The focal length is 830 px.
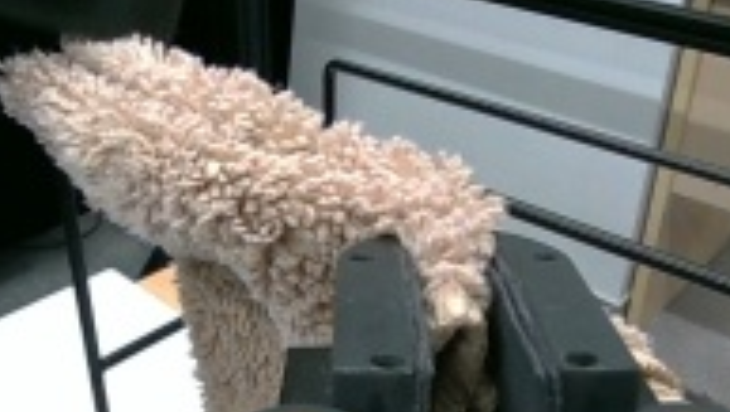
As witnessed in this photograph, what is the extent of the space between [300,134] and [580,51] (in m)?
1.334

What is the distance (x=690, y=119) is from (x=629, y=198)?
170 millimetres

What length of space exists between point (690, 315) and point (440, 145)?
611 mm

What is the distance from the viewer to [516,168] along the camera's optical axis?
157.9 cm

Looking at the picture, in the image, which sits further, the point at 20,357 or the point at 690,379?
the point at 690,379

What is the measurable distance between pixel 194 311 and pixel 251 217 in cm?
3.3

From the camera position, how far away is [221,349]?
0.161 metres

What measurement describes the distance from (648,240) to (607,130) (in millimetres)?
216

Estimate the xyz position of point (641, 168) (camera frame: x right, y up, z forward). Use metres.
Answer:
(0.475, 0.064, 1.411)

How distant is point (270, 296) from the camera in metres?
0.142

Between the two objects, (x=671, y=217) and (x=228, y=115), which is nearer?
(x=228, y=115)

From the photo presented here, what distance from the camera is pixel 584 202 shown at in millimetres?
1507

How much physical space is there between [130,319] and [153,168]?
46.0cm

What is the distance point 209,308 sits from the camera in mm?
161

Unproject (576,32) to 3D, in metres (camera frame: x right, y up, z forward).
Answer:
(0.360, 0.294, 1.409)

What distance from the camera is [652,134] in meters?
1.378

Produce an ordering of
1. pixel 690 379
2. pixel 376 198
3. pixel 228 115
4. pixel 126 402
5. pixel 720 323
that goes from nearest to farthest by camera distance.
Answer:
1. pixel 376 198
2. pixel 228 115
3. pixel 126 402
4. pixel 690 379
5. pixel 720 323

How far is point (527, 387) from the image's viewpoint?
0.263 feet

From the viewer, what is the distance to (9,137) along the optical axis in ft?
5.444

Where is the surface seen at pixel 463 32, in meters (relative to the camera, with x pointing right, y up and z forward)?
(0.185, 0.325, 1.559)

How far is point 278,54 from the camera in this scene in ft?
5.498

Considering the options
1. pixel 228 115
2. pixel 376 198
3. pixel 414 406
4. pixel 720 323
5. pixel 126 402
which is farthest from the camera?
pixel 720 323

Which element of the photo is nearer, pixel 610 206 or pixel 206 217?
pixel 206 217
